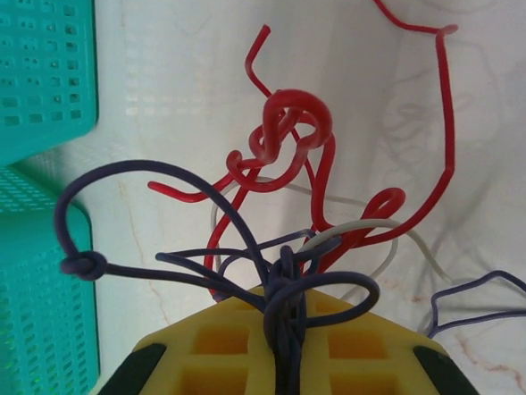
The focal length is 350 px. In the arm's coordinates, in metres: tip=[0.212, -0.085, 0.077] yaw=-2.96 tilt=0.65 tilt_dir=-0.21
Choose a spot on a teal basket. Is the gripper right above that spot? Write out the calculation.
Teal basket: at (48, 327)
Spot straight below the gripper: (379, 231)
Error right in the image ≈ -0.242 m
Error up in the image ≈ -0.123 m
Image right, in the arm's axes = (cos(yaw), sin(yaw)) = (cos(-2.96), sin(-2.96)) = (-0.984, -0.181)
Image up, in the arm's axes = (-sin(yaw), cos(yaw)) = (0.181, -0.984)
Move = error right * image right + error up * image up = -0.242 * (-0.984, -0.181) + (-0.123) * (0.181, -0.984) = (0.216, 0.165) m
Target = tip + move = (0.212, -0.085) + (0.216, 0.165) = (0.428, 0.080) m
Length of the move = sqrt(0.216^2 + 0.165^2) = 0.272 m
Lined up (within 0.02 m)? 0.272 >= 0.02, so no
